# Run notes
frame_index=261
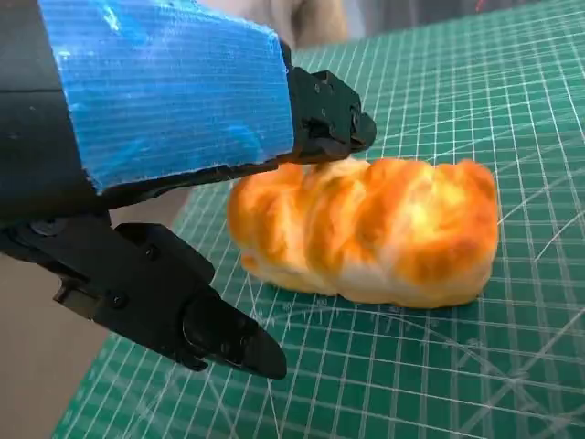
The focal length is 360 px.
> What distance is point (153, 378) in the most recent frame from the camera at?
~16.1 centimeters
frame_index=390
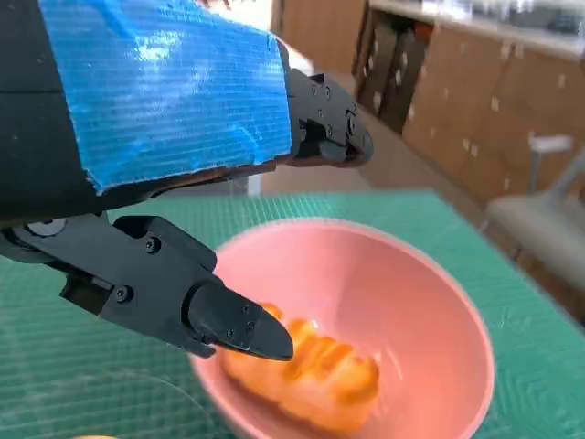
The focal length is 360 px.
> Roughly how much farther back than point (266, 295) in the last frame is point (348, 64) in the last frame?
~281.8 centimeters
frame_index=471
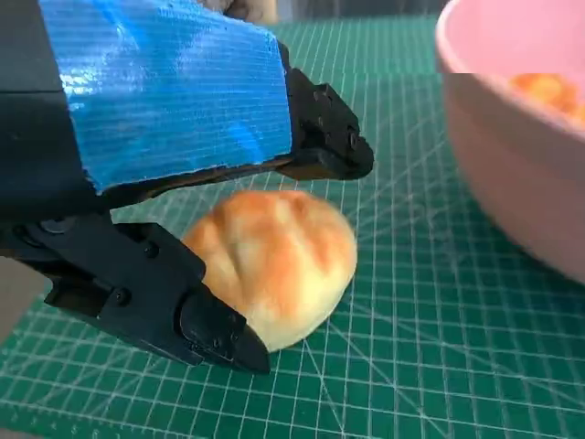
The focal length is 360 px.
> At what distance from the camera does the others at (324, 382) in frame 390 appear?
~21.4 centimeters
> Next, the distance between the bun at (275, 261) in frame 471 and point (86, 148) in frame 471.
~8.2 centimeters
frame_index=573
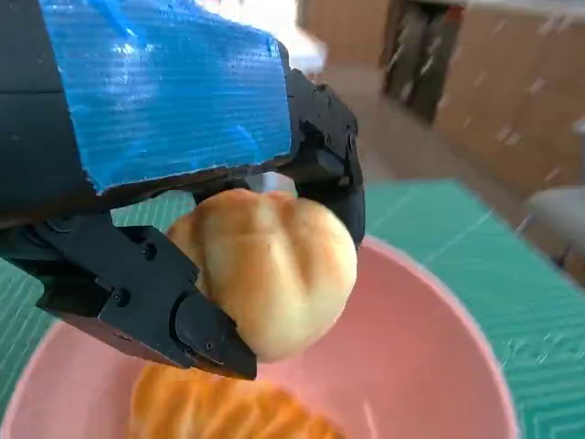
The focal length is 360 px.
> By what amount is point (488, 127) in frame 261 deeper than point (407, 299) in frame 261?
~6.9 centimeters
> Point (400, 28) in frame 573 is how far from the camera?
~260.4 centimeters
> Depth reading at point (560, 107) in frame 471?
~14.9 centimeters
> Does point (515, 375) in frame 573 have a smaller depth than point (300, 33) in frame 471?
yes
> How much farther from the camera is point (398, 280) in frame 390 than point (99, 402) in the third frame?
14.7 centimeters
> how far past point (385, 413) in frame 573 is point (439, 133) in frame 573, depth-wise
~195.3 centimeters
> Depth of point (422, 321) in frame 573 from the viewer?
~19.1 centimeters
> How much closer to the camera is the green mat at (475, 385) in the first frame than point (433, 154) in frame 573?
185.0 centimeters
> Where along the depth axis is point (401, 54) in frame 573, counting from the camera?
~262.3 centimeters
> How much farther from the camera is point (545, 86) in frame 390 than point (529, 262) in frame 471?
125.4 centimeters
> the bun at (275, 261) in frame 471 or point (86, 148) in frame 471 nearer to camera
point (86, 148) in frame 471
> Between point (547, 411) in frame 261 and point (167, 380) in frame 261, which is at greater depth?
point (167, 380) in frame 261
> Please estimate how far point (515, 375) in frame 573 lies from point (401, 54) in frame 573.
~280.3 centimeters
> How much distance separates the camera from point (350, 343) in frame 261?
~14.2 centimeters
